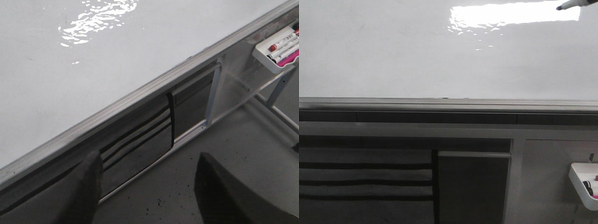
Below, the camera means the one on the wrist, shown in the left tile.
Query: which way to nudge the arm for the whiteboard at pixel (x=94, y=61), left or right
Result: Left
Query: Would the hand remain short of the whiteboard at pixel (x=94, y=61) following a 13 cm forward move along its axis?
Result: Yes
